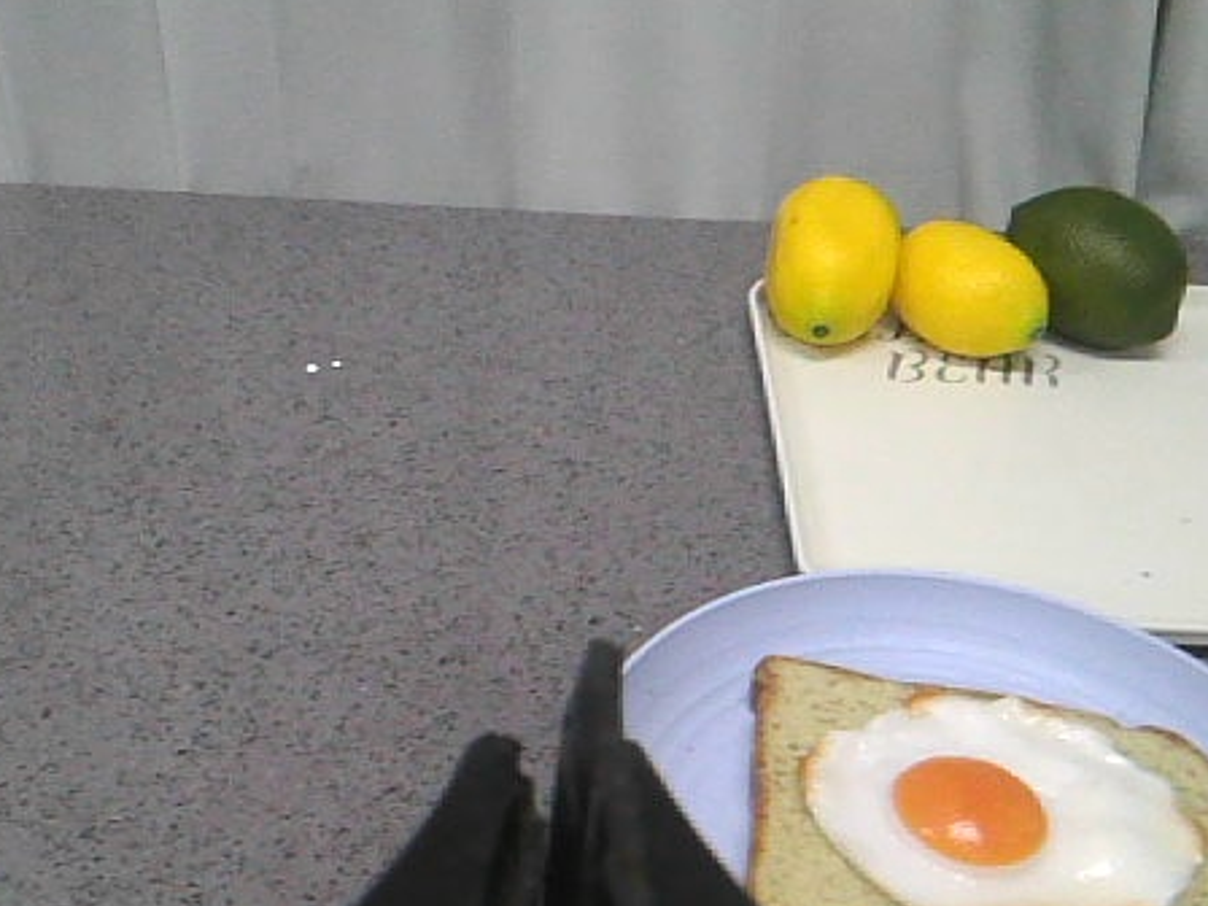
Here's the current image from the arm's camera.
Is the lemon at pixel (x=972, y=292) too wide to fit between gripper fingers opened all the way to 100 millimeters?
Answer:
No.
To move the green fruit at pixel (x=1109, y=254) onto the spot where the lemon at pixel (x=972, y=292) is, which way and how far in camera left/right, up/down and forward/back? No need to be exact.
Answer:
63 millimeters to the left, 17 millimeters down, 5 millimeters back.
